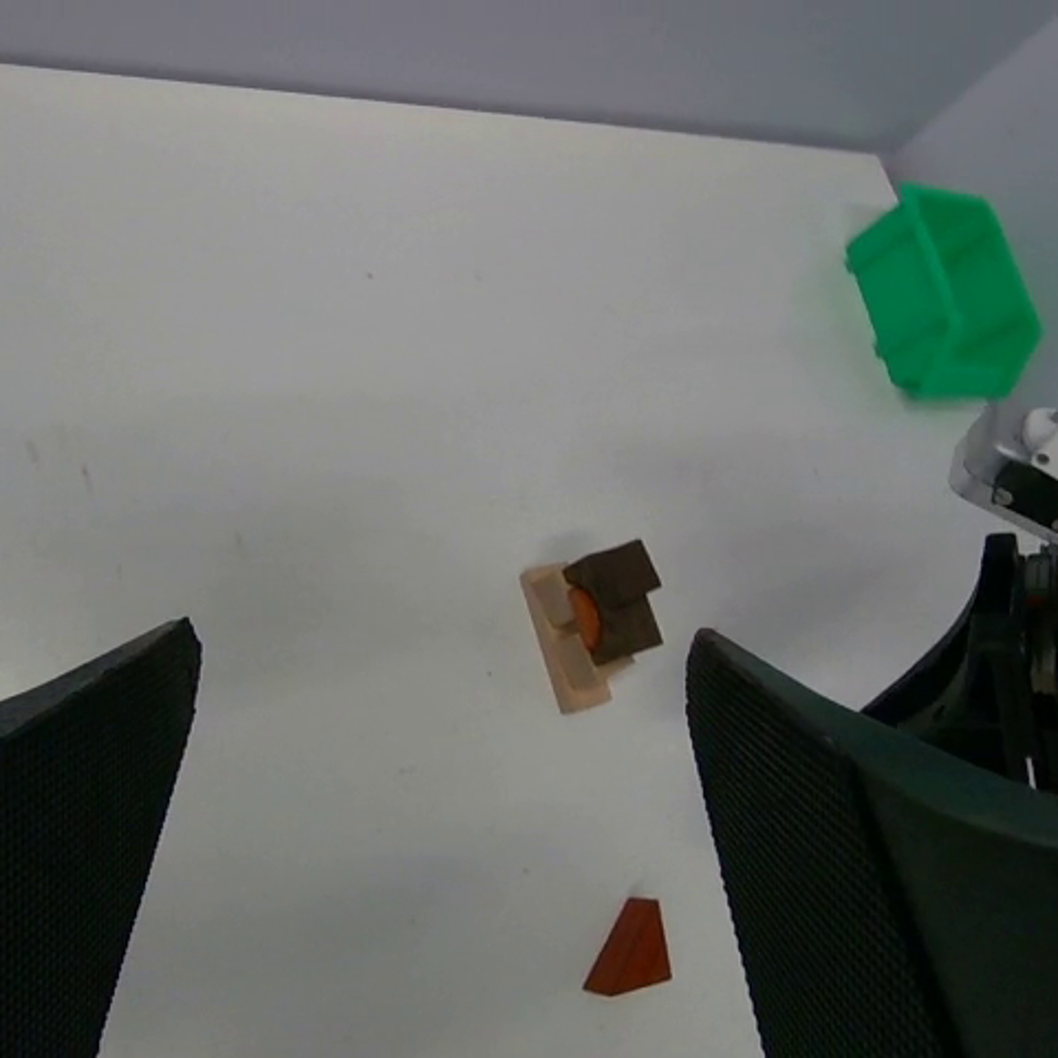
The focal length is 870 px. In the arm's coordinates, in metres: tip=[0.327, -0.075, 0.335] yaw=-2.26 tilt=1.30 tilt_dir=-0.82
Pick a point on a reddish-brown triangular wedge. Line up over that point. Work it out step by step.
Reddish-brown triangular wedge: at (633, 948)
Spot straight below the gripper: (195, 797)
Error right in the image ≈ 0.237 m
Error up in the image ≈ -0.070 m
Image right, in the arm's axes = (cos(yaw), sin(yaw)) = (cos(-2.26), sin(-2.26)) = (-0.636, -0.772)
Image up, in the arm's axes = (-sin(yaw), cos(yaw)) = (0.772, -0.636)
Move = error right * image right + error up * image up = 0.237 * (-0.636, -0.772) + (-0.070) * (0.772, -0.636) = (-0.205, -0.138) m
Goal = tip + move = (0.327, -0.075) + (-0.205, -0.138) = (0.122, -0.213) m
Distance to move = sqrt((-0.205)^2 + (-0.138)^2) = 0.247 m
Lined up already (within 0.02 m)? 0.247 >= 0.02, so no
